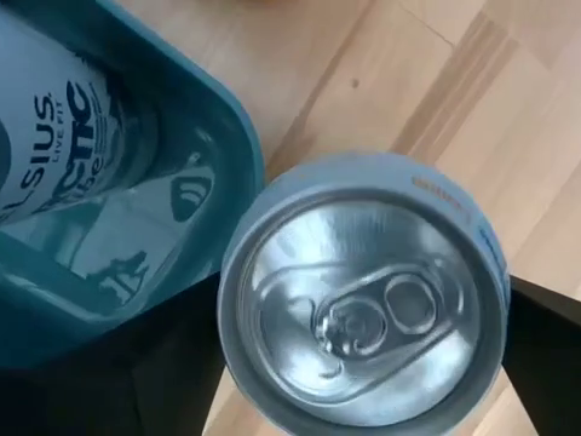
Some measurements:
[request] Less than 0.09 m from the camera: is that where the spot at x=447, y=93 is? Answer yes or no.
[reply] No
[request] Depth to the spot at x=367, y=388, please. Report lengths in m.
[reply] 0.086 m
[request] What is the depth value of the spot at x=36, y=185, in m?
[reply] 0.092 m
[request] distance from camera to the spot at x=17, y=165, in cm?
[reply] 8.1 cm
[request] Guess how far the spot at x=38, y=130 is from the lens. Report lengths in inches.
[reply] 3.3 in
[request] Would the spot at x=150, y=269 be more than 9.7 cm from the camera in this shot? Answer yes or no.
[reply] Yes
